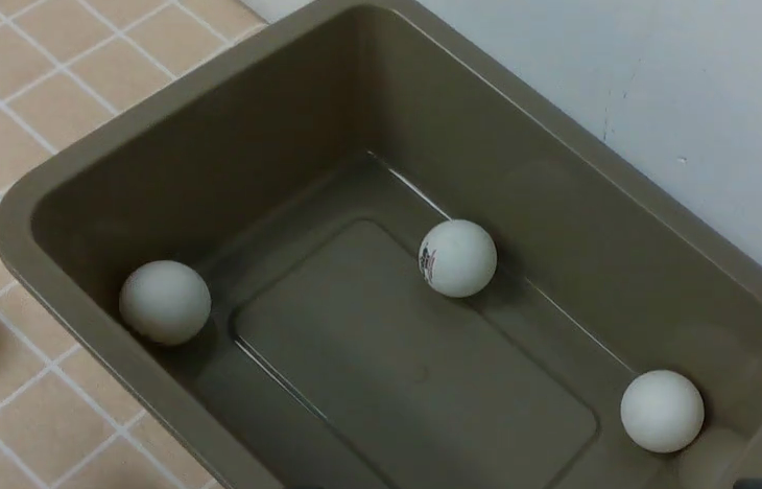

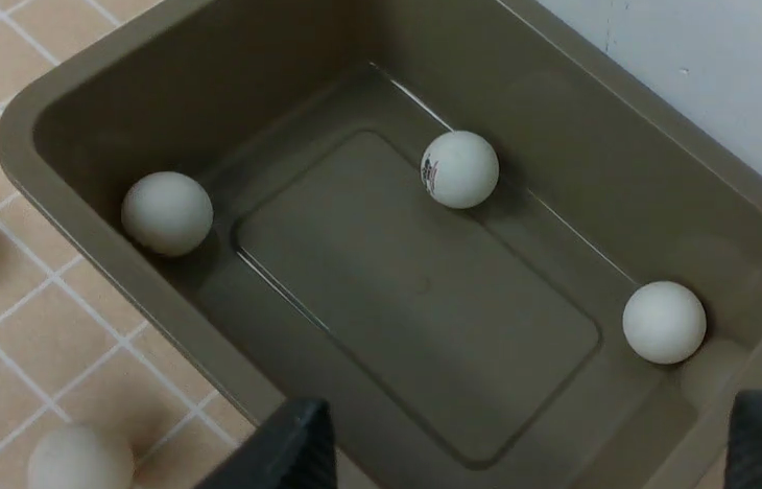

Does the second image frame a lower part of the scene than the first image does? yes
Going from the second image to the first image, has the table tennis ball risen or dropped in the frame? dropped
